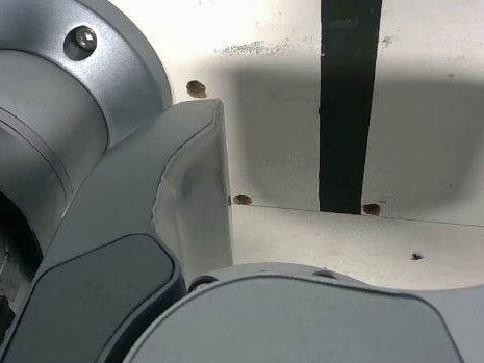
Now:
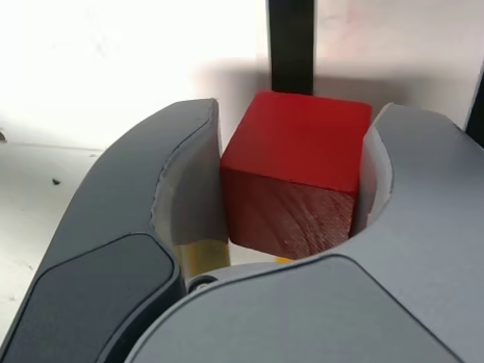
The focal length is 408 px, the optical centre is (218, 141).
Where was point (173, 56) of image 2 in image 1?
out of view
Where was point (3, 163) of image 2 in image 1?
[350, 235]
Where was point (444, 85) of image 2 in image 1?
out of view
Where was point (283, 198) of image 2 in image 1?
out of view
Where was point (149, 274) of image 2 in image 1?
on the gripper
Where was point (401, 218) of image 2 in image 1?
moved
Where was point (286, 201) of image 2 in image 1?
out of view
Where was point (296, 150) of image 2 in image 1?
out of view
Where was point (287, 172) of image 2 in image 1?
out of view
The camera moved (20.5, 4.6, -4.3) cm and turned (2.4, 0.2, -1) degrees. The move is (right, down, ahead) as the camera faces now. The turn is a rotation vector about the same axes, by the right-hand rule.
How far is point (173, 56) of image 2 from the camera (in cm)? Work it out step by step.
Match in image 1: out of view, so can't triangulate
Estimated depth ~ 17.8 cm
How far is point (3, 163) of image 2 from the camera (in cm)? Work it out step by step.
Match in image 1: (350, 235)
Lens distortion: small
With the camera's turn undone = (350, 235) rotated by (-2.4, -0.2, 1) degrees = (348, 255)
Shift in x = 348 - 3 = 345 px
Pixels from centre = 348 - 218 = 130 px
Depth = (focal length * move right - pixels from centre * move ahead) / shift = (408 * 20.5 - 130 * (-4.3)) / 345 = (8364 - (-559)) / 345 = 8923 / 345 = 25.9 cm
